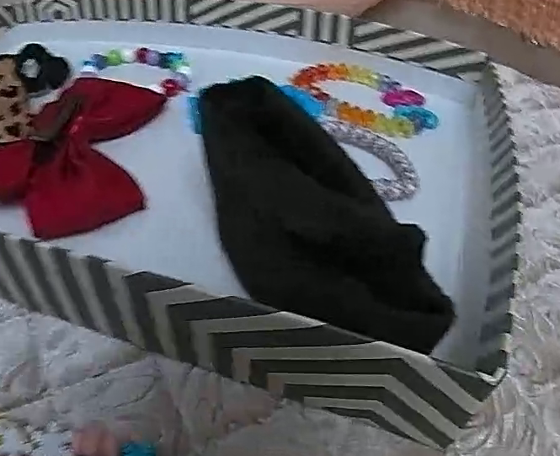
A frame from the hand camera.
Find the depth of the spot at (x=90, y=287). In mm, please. 130
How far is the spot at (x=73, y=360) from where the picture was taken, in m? 0.142
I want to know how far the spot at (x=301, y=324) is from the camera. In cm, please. 11.2
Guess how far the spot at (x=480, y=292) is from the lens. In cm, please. 15.6
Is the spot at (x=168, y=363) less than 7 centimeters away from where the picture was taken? No
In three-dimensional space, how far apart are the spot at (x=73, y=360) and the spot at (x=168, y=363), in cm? 2.9
